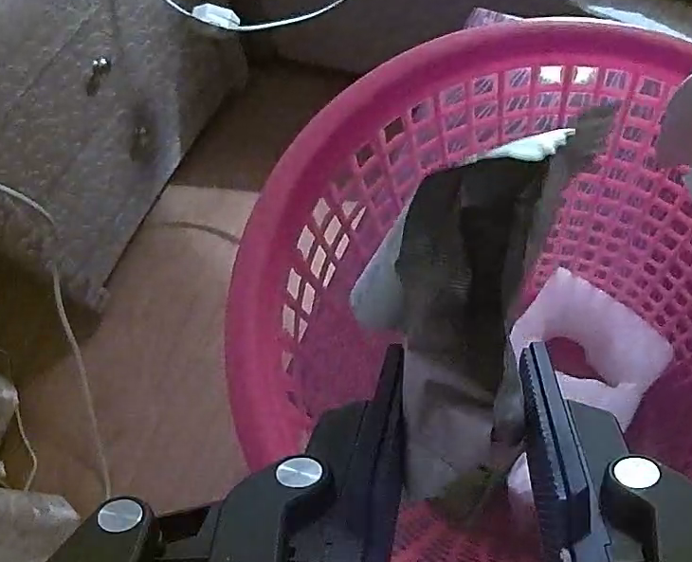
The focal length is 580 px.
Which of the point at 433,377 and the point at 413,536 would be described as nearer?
the point at 433,377

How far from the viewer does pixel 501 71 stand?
190 millimetres

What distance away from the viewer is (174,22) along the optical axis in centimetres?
68.7

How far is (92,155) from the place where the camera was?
672 millimetres

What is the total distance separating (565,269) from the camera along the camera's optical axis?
280 mm

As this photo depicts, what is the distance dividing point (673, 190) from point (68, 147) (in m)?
0.640

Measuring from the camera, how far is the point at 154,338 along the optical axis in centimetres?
76.9

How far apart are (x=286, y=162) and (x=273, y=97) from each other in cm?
77.7

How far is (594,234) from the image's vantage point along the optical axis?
25.4 centimetres

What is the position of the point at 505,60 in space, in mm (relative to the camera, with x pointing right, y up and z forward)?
(54, 77, 187)

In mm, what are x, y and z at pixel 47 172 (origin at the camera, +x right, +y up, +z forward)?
(-354, 115, 614)

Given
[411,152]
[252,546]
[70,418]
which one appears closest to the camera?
[252,546]

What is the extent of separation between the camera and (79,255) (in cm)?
71.5

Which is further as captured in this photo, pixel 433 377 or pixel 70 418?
pixel 70 418

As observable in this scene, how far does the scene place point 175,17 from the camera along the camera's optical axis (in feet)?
2.251

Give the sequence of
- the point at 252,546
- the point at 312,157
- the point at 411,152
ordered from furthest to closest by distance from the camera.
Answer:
the point at 411,152 → the point at 312,157 → the point at 252,546

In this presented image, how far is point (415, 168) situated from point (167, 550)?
0.527 feet

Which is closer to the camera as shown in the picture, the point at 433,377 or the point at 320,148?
the point at 433,377

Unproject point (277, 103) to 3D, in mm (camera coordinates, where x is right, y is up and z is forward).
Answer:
(-114, 275, 893)

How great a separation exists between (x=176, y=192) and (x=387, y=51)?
1.225 ft

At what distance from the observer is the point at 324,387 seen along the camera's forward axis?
192 mm

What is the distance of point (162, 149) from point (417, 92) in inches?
26.66

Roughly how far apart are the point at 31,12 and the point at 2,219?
0.726 feet
